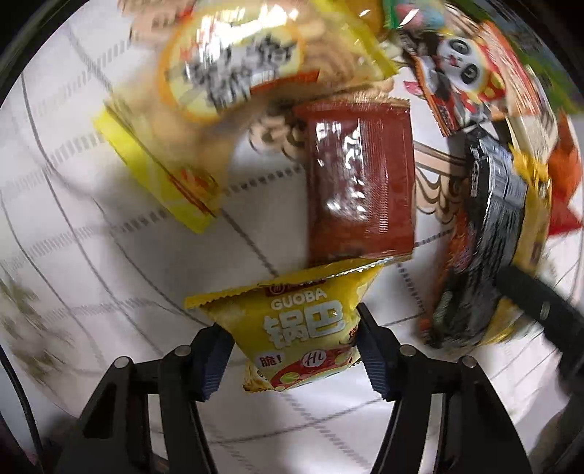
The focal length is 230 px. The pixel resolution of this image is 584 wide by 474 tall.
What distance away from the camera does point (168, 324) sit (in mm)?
112

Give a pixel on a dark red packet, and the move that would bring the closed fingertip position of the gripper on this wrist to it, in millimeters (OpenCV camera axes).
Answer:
(360, 182), offset (33, -67, -25)

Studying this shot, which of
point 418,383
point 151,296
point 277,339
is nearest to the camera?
point 418,383

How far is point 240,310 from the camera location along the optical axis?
0.271 ft

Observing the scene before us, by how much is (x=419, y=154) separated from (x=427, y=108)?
36 mm

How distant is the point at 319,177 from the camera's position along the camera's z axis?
10.6cm

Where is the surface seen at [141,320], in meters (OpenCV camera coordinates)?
(-0.093, 0.045, 0.109)

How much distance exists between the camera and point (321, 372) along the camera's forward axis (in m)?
0.096

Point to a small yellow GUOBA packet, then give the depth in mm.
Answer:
(302,328), 84 mm

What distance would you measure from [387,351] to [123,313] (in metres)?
0.145

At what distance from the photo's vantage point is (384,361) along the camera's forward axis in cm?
6.7

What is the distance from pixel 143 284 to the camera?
10.6 cm

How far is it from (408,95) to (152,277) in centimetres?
19.2

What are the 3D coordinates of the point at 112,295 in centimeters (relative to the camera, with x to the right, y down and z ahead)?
(-11.2, 3.1, 10.3)

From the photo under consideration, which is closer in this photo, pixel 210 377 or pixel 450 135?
pixel 210 377

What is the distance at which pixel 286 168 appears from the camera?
10.9 centimetres

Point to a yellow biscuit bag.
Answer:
(233, 84)

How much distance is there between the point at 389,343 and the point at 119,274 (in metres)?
0.143

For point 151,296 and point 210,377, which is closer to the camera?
point 210,377

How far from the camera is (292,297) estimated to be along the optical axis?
0.084m
